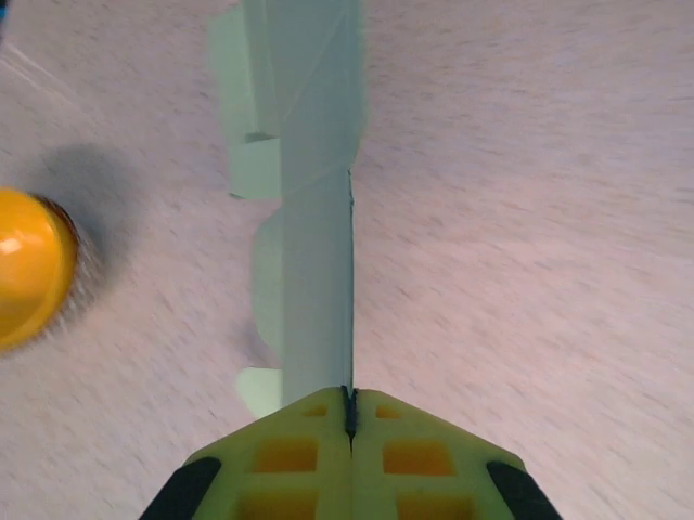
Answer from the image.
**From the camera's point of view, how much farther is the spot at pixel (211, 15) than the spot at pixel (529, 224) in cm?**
8.6

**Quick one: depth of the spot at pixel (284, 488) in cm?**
5.7

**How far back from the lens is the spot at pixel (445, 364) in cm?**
28.6

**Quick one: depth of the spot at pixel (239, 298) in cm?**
32.2

